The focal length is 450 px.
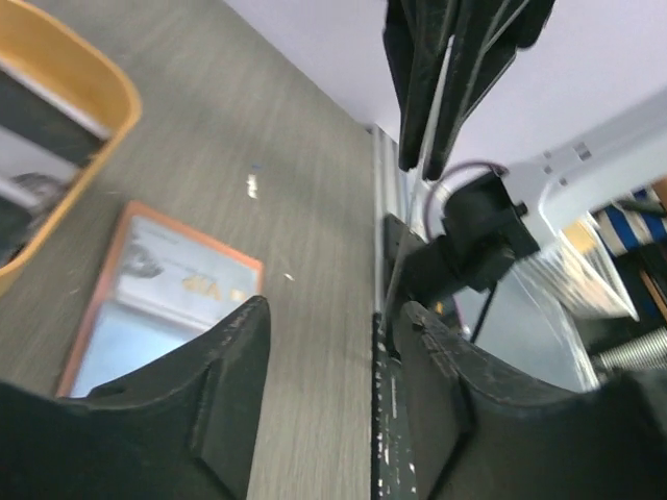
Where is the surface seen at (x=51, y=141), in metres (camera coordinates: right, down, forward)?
(-0.159, -0.062, 0.255)

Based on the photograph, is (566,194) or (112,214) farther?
(566,194)

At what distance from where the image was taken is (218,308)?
0.290 meters

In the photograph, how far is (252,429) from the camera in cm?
11.7

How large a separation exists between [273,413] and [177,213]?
0.153 meters

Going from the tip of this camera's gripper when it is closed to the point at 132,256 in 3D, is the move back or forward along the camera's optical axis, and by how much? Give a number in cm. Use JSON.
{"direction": "forward", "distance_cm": 11.8}

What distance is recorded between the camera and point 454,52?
0.129 meters

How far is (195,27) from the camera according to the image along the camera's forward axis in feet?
1.550

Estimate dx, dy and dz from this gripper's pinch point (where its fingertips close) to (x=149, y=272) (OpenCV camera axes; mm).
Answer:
(-109, -5, 119)

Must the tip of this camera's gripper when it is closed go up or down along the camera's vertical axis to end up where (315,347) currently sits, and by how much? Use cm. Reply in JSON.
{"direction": "down", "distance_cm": 5.6}

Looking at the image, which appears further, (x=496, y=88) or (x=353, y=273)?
(x=496, y=88)

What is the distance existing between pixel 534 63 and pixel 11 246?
0.644 metres

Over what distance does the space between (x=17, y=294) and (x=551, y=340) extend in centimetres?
75.8

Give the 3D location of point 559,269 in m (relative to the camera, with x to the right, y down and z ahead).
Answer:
(0.419, 0.036, 0.826)

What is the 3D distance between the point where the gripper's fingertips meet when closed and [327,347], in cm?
21.5

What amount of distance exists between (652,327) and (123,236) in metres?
3.088

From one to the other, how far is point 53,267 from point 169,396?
212mm

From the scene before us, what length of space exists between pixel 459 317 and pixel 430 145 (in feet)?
1.427

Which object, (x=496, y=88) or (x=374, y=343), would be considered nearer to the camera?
(x=374, y=343)

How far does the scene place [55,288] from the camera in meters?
0.234

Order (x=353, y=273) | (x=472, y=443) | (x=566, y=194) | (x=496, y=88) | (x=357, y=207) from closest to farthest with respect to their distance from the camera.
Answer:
(x=472, y=443) < (x=566, y=194) < (x=353, y=273) < (x=357, y=207) < (x=496, y=88)

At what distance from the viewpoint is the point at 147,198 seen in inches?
12.14

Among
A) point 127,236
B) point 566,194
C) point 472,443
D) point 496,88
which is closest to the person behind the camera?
point 472,443

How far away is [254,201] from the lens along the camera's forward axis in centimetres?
39.0

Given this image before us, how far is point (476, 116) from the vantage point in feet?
2.223

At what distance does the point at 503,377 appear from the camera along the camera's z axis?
0.079 m

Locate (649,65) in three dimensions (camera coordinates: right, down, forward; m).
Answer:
(0.429, -0.251, 0.599)
